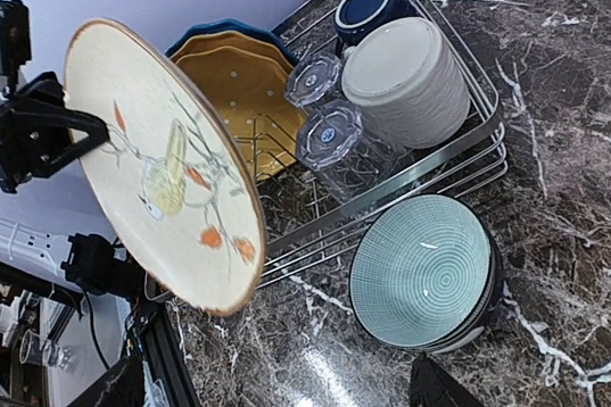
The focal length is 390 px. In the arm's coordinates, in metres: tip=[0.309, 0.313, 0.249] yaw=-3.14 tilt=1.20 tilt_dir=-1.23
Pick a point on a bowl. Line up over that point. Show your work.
Bowl: at (424, 267)
Spot straight below the gripper: (484, 391)
Gap right in the image ≈ -0.023 m
Gap up in the image ≈ 0.104 m
Image right, in the arm's axes = (cos(yaw), sin(yaw)) = (cos(-3.14), sin(-3.14)) = (-1.000, -0.002)
Image up, in the arm's axes = (-sin(yaw), cos(yaw)) = (0.002, -1.000)
Move = gap right × image right + gap up × image up = -0.023 × (-1.000, -0.002) + 0.104 × (0.002, -1.000) = (0.023, -0.104) m
Target = tip + move = (0.309, 0.313) + (0.023, -0.104) = (0.332, 0.209) m
Length of the move = √(0.023² + (-0.104)²) = 0.107 m
Lined up already (within 0.02 m)? 0.107 ≥ 0.02, so no
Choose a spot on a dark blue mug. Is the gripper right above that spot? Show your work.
Dark blue mug: at (376, 3)
Spot straight below the gripper: (484, 391)
Gap right in the image ≈ 0.025 m, ignoring height (the point only appears left of the landing spot because of the viewpoint)
Gap up in the image ≈ 0.342 m
Image right, in the arm's axes = (cos(yaw), sin(yaw)) = (cos(-3.14), sin(-3.14)) = (-1.000, -0.002)
Image up, in the arm's axes = (-sin(yaw), cos(yaw)) = (0.002, -1.000)
Move = gap right × image right + gap up × image up = 0.025 × (-1.000, -0.002) + 0.342 × (0.002, -1.000) = (-0.024, -0.342) m
Target = tip + move = (0.309, 0.313) + (-0.024, -0.342) = (0.285, -0.029) m
Length of the move = √((-0.024)² + (-0.342)²) = 0.343 m
Lined up (within 0.02 m)? 0.343 ≥ 0.02, so no
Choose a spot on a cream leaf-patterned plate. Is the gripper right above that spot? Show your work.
Cream leaf-patterned plate: at (171, 182)
Spot straight below the gripper: (484, 391)
Gap right in the image ≈ -0.106 m
Gap up in the image ≈ 0.126 m
Image right, in the arm's axes = (cos(yaw), sin(yaw)) = (cos(-3.14), sin(-3.14)) = (-1.000, -0.002)
Image up, in the arm's axes = (-sin(yaw), cos(yaw)) = (0.002, -1.000)
Move = gap right × image right + gap up × image up = -0.106 × (-1.000, -0.002) + 0.126 × (0.002, -1.000) = (0.106, -0.126) m
Target = tip + move = (0.309, 0.313) + (0.106, -0.126) = (0.415, 0.187) m
Length of the move = √(0.106² + (-0.126)²) = 0.165 m
Lined up (within 0.02 m)? 0.165 ≥ 0.02, so no
